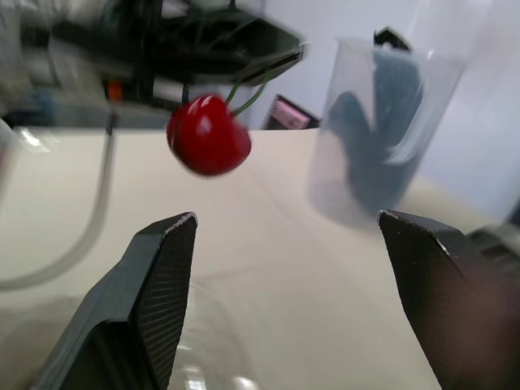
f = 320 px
What width must the gripper clear to close on the red cherry at pixel (210, 136)? -> 2.9 cm
